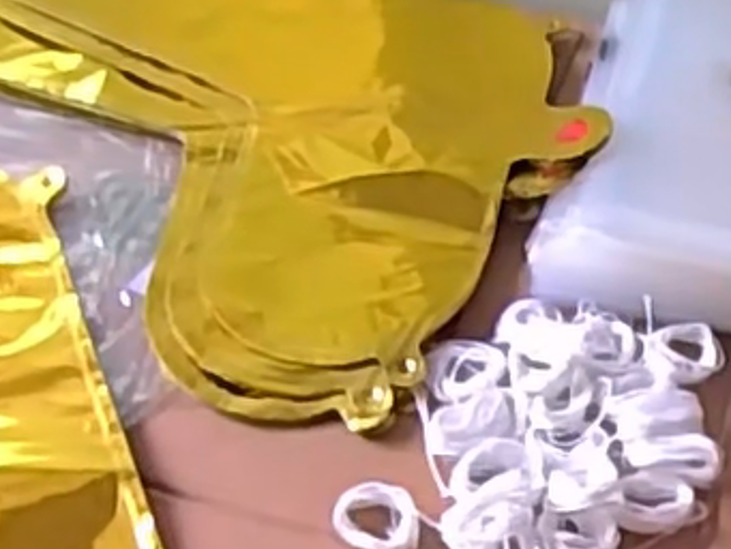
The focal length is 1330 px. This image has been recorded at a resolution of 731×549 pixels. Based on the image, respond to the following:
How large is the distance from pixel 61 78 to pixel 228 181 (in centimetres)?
12.3

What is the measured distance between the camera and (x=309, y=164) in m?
0.593

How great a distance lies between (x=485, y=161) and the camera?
577 mm

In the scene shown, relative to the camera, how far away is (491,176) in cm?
56.9

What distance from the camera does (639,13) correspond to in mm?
628

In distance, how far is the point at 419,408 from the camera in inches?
19.67

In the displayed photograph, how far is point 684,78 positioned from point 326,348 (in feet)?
0.675

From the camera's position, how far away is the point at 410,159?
1.913 ft

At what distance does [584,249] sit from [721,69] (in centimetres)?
13.6

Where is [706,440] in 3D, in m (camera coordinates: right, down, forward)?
(0.120, 0.059, 0.464)

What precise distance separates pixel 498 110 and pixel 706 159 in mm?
112

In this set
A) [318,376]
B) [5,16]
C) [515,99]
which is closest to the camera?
[318,376]

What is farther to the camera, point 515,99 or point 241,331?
point 515,99

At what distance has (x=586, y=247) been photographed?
510 millimetres

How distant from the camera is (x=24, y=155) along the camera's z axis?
623mm

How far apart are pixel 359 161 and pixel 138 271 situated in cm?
10.6

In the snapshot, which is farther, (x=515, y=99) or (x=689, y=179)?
(x=515, y=99)

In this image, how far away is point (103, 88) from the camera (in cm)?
65.2

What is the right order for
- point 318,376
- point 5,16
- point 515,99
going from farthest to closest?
point 5,16 → point 515,99 → point 318,376

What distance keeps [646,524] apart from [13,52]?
401 millimetres

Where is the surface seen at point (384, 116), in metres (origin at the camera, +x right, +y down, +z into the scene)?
(0.009, -0.074, 0.620)

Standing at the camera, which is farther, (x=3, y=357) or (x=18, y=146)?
(x=18, y=146)

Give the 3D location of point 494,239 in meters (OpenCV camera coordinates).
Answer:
(0.053, -0.015, 0.547)
